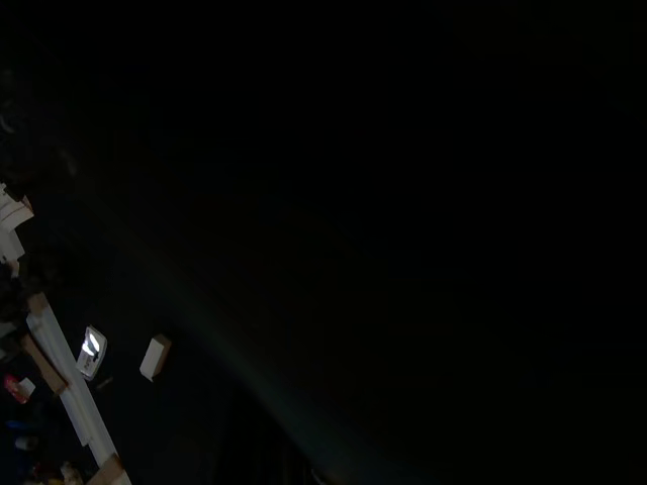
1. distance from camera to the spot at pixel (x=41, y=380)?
~893 millimeters
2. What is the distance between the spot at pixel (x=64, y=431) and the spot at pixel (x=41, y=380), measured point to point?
~122 millimeters
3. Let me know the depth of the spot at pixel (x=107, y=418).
~843 millimeters
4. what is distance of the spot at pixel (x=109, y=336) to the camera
~823 millimeters
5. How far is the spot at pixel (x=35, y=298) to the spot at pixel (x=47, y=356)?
~128 millimeters
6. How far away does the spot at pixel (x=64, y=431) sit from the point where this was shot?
~882 millimeters
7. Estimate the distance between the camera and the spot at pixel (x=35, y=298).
~885 millimeters
